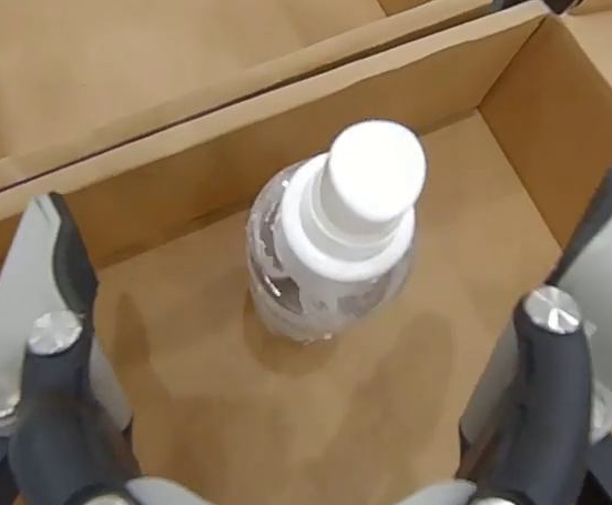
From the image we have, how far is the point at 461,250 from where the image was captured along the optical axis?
0.721ft

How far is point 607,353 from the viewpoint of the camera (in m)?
0.084

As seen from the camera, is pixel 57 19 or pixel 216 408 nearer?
pixel 216 408

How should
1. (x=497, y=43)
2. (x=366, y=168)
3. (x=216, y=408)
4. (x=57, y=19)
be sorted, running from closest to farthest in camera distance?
(x=366, y=168) < (x=497, y=43) < (x=216, y=408) < (x=57, y=19)

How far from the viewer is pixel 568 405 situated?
2.94 inches

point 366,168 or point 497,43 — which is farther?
point 497,43

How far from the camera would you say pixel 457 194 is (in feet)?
0.737

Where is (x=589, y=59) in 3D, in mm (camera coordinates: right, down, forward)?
(95, -65, 167)

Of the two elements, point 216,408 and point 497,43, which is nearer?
point 497,43

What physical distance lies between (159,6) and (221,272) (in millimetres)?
127

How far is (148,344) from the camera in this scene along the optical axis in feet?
0.675

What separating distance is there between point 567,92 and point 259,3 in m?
0.143

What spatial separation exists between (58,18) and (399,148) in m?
0.216

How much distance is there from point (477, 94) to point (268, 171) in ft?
0.316

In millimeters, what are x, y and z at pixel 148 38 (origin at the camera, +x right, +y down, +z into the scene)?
(-73, -96, 230)

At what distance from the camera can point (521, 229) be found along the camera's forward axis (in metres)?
0.223

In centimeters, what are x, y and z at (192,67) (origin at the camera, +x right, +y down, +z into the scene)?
(-5.2, -8.2, 22.8)

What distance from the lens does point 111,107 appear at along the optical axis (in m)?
0.221

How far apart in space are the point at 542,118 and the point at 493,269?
0.211 ft

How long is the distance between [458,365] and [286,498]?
3.10 inches

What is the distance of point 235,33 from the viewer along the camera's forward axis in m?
0.233

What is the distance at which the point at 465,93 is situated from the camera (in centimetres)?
20.9

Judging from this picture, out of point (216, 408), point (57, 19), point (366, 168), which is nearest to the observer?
point (366, 168)
